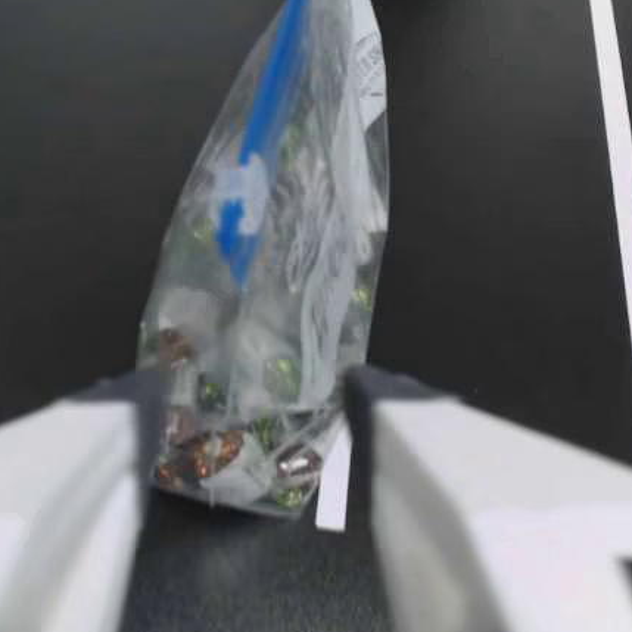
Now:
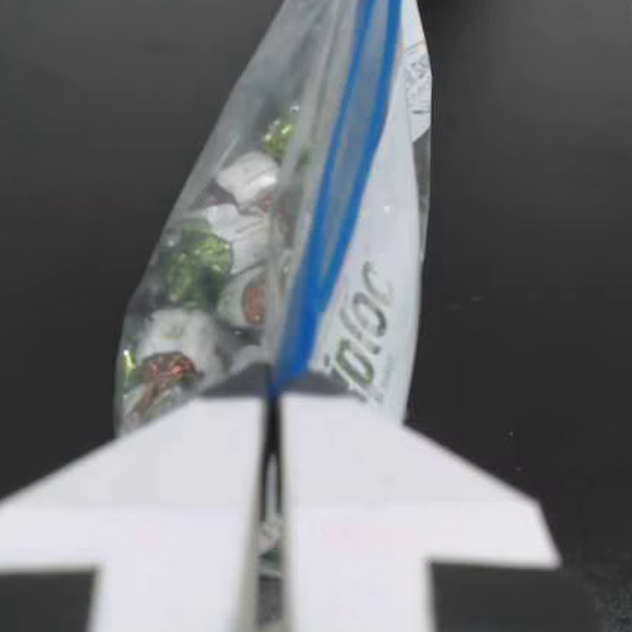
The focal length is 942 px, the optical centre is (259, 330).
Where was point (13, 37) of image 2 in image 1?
[21, 45]
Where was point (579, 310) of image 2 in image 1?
[536, 279]
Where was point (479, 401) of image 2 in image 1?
[447, 361]
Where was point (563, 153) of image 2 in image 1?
[523, 139]
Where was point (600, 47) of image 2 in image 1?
[558, 40]
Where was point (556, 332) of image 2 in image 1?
[515, 299]
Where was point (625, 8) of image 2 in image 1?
[581, 2]
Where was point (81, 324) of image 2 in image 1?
[94, 303]
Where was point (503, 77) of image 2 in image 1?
[468, 70]
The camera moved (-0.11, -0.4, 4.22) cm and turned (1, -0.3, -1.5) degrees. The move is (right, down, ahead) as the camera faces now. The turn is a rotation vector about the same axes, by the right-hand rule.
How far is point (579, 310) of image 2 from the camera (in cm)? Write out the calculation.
Same point in image 1: (536, 279)
Lens distortion: small
With the camera's turn undone = (536, 279) rotated by (-1, 0.3, 1.5) degrees = (542, 303)
Parallax in x = 542 − 579 = -37 px
Pixels from centre = 542 − 259 = 283 px
Depth = (focal length × move right − pixels from centre × move ahead) / parallax = (942 × (-0.11) − 283 × 4.22) / (-37) = (-103.62 − 1194.26) / (-37) = -1297.88 / (-37) = 35.1 cm
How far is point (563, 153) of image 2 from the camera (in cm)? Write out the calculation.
Same point in image 1: (523, 139)
Lens distortion: small
With the camera's turn undone = (523, 139) rotated by (-1, 0.3, 1.5) degrees = (532, 163)
Parallax in x = 532 − 563 = -31 px
Pixels from centre = 532 − 259 = 273 px
Depth = (focal length × move right − pixels from centre × move ahead) / parallax = (942 × (-0.11) − 273 × 4.22) / (-31) = (-103.62 − 1152.06) / (-31) = -1255.68 / (-31) = 40.5 cm
